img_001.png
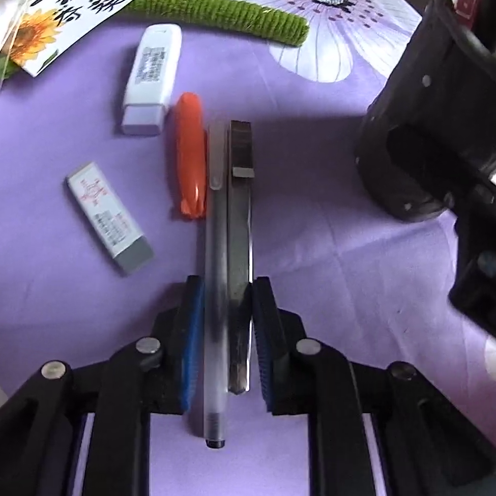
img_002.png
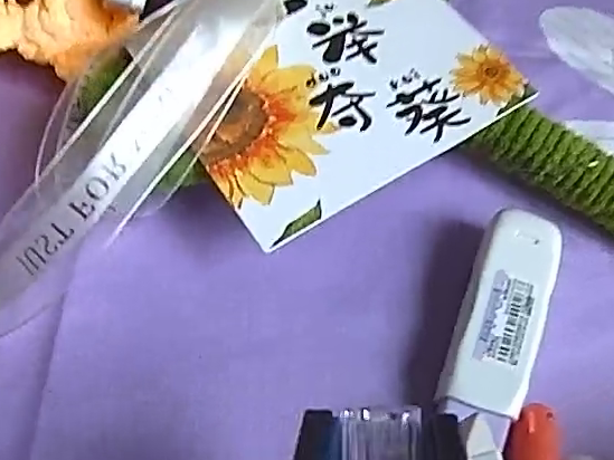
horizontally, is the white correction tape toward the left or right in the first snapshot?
left

